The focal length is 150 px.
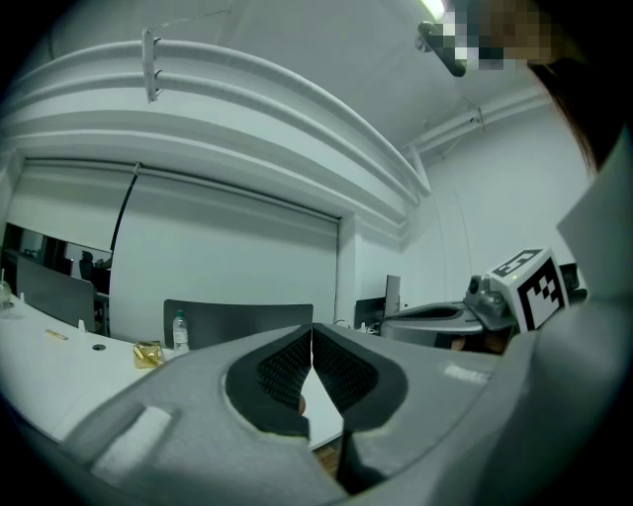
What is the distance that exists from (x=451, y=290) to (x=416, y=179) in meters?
1.339

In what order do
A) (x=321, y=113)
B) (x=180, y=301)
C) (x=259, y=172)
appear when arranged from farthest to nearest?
(x=321, y=113)
(x=259, y=172)
(x=180, y=301)

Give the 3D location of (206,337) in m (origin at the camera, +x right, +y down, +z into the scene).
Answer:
(-0.534, 0.425, 0.577)

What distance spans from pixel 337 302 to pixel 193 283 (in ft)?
3.815

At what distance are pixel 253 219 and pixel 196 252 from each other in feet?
1.517

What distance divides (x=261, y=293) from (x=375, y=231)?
4.325 ft

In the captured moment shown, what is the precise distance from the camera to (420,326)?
0.117m

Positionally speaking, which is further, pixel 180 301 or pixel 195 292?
pixel 195 292

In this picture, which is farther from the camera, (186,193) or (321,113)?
(321,113)

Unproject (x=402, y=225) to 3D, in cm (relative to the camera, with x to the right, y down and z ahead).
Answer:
(128.1, -37.8, 199.9)

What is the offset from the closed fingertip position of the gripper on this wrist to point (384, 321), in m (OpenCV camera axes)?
(0.069, 0.025, 0.038)

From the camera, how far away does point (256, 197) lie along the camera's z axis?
3.514ft

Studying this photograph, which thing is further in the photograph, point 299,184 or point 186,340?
point 299,184

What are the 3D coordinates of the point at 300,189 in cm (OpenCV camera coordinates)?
(-11.2, -47.1, 107.5)

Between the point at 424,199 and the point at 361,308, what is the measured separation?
181.5cm

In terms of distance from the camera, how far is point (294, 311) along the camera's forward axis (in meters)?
0.851

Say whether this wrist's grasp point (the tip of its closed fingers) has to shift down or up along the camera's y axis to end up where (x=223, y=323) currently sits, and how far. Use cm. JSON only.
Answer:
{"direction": "down", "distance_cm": 30.7}

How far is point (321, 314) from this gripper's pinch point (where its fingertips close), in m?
1.264

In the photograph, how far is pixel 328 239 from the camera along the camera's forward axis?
1431 millimetres

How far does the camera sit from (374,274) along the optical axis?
58.89 inches

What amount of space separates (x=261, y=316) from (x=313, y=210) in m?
0.990

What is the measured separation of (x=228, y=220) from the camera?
96.0 cm

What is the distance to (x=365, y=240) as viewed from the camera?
147.3 cm

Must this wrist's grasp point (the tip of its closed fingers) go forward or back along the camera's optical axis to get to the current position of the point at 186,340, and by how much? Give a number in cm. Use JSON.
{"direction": "forward", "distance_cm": 36.5}

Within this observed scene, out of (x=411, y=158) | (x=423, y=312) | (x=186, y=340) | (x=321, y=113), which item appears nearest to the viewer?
(x=423, y=312)

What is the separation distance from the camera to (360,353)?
0.061m

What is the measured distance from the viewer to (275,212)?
1167 mm
